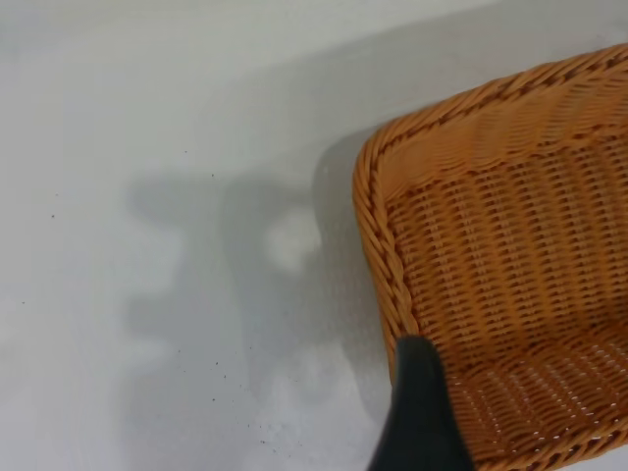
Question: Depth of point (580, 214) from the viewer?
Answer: Point (580, 214) sits about 361 millimeters away.

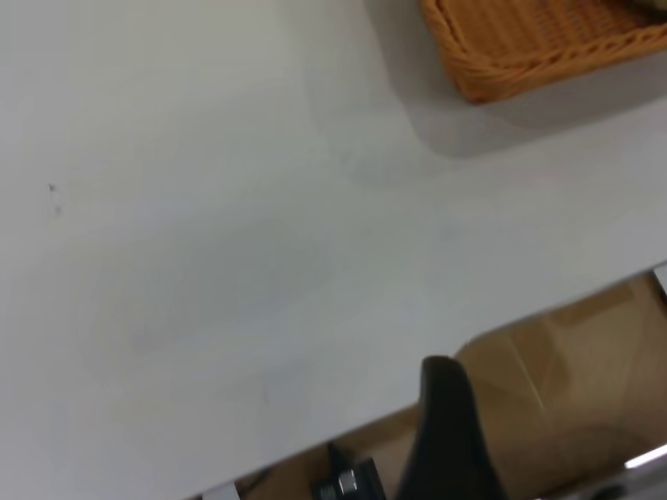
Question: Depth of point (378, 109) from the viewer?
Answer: Point (378, 109) sits about 463 millimeters away.

